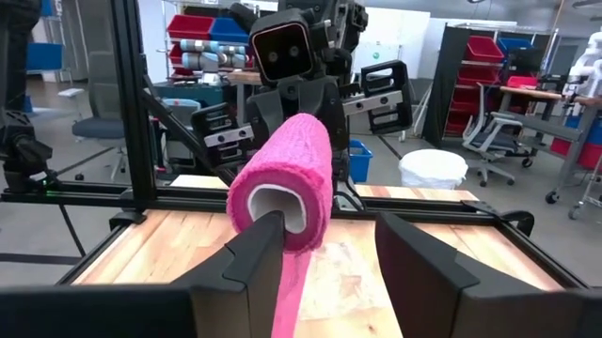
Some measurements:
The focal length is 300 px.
Prompt: How far left or right should I steer the arm to line up with the pink roll?
Response: 17 millimeters to the left

Prompt: Estimate the camera's range to the pink roll.
a) 106 millimeters
b) 259 millimeters
c) 165 millimeters
Response: a)

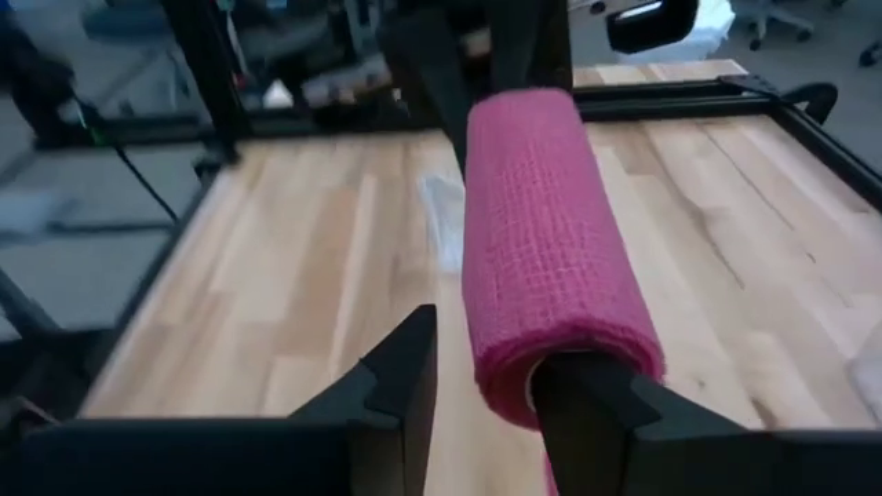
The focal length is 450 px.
Prompt: How far left or right should I steer the arm to line up with the pink roll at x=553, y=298?
Response: 10 millimeters to the right

Prompt: Estimate the camera's range to the pink roll.
a) 81 millimeters
b) 41 millimeters
Response: a)

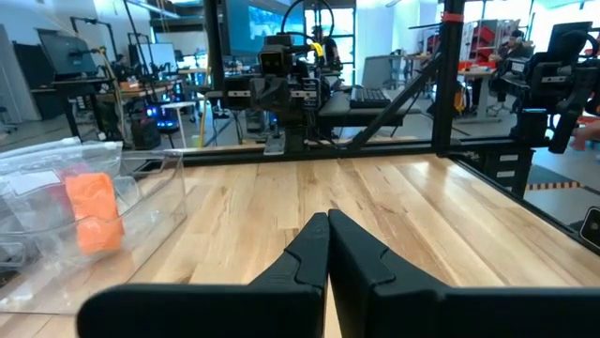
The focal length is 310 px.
Prompt: How far left or right should I steer the arm to line up with the container at x=52, y=275?
a) 332 millimeters to the right
b) 332 millimeters to the left
Response: b)

Prompt: Estimate the camera's range to the container at x=52, y=275.
a) 217 millimeters
b) 386 millimeters
Response: b)

